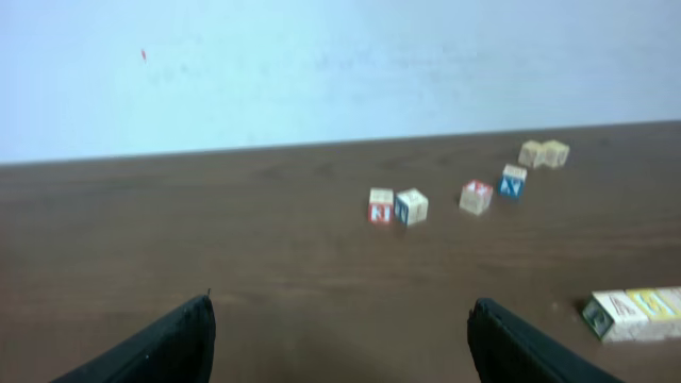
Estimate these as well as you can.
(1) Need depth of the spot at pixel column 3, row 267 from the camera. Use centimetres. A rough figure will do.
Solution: 37
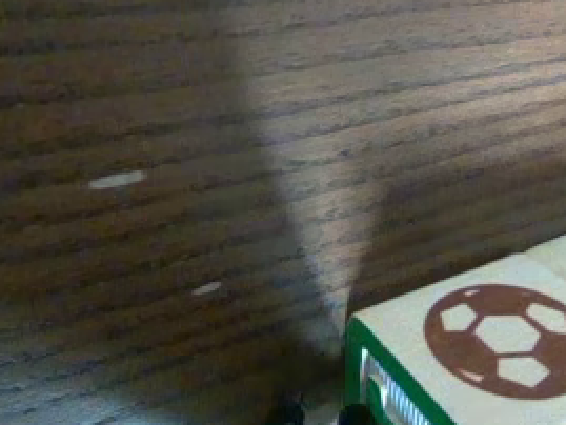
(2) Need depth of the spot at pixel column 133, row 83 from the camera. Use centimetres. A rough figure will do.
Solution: 7
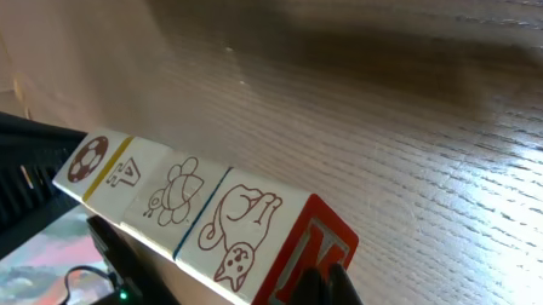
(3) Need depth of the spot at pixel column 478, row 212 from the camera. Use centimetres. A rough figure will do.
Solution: 12
